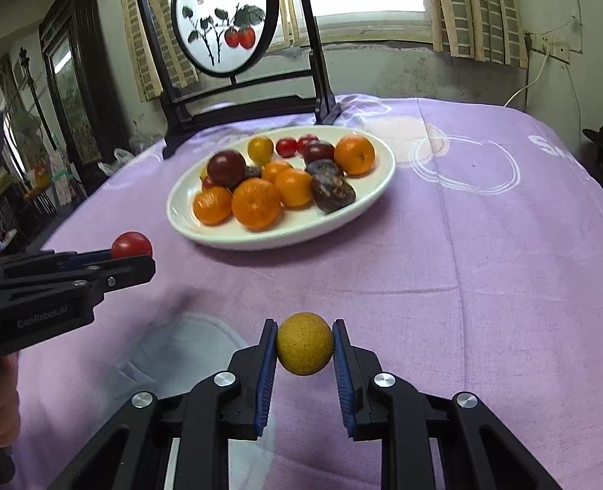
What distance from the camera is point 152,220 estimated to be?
1.081ft

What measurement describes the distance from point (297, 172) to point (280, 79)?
0.283 metres

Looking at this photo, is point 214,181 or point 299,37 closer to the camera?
point 214,181

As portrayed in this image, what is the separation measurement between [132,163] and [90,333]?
18.28 inches

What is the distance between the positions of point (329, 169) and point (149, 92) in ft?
3.644

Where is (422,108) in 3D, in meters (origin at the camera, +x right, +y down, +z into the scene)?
(0.219, -0.251, 0.424)

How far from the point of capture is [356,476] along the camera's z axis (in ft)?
0.337

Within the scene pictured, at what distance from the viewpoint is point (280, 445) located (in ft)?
0.405

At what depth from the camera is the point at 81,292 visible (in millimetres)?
89

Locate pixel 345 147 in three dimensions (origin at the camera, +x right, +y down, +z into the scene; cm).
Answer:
(4.7, -10.6, 28.2)

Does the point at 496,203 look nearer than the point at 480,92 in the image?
Yes

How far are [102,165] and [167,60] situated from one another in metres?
0.588

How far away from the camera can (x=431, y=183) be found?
0.883 feet

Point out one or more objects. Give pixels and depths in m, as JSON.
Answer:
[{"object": "yellow fruit", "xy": [305, 343], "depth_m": 0.104}]

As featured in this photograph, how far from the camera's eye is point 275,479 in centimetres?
10.8

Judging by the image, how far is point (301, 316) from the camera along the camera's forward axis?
0.114 meters

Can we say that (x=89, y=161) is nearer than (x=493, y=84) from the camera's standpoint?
No

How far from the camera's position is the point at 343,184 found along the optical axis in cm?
24.6
